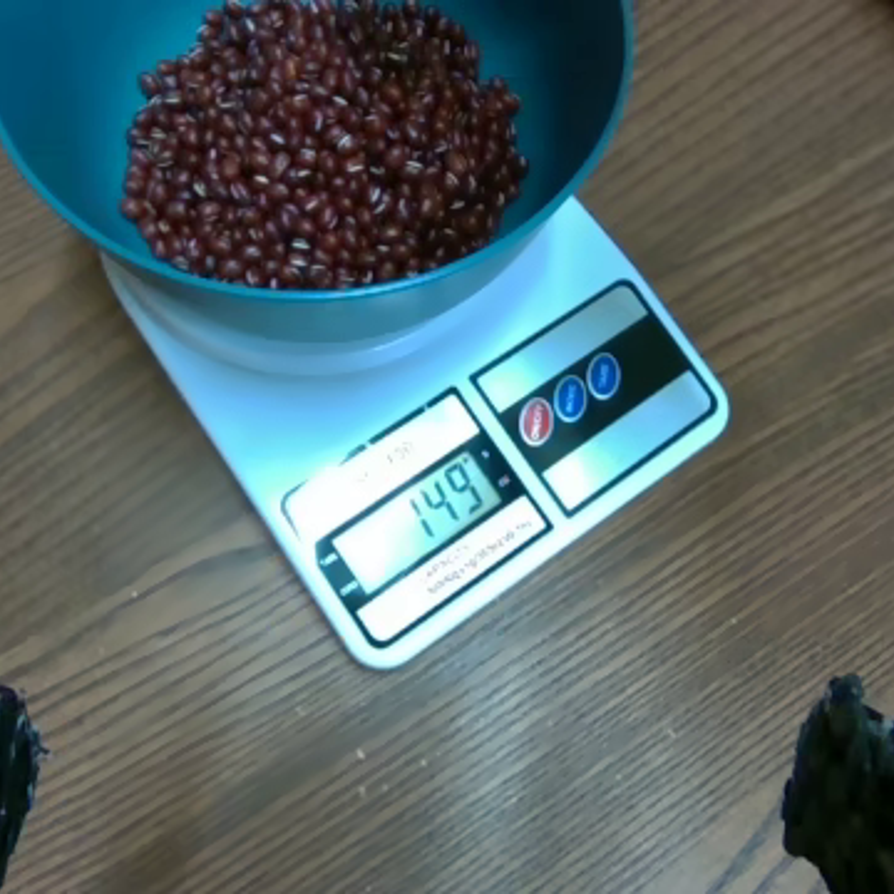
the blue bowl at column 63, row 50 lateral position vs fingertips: left by 10.3 centimeters
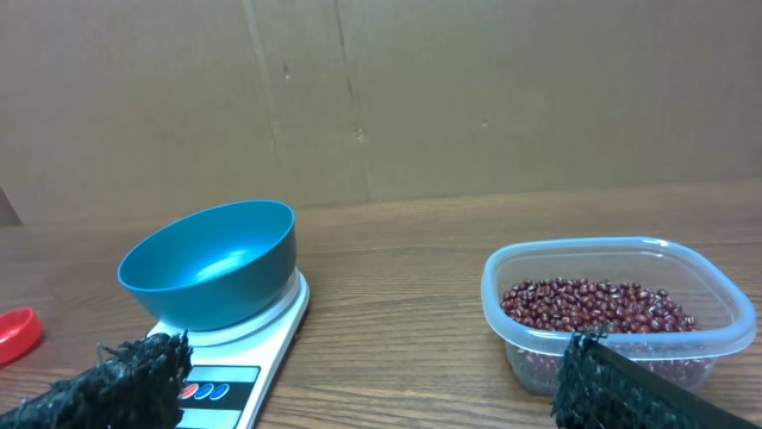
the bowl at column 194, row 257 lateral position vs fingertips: left by 21.0 centimeters
